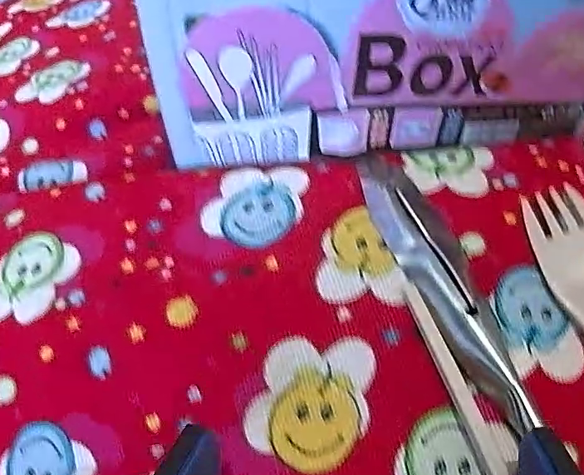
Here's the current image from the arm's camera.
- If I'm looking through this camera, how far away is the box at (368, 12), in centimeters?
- around 15.1 cm
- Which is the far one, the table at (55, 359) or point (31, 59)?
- point (31, 59)
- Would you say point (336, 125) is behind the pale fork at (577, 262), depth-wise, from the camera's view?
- yes
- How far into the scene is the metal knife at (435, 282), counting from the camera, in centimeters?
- around 15.2 cm
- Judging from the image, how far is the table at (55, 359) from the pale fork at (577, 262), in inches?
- around 6.8 in
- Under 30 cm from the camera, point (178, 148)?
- yes
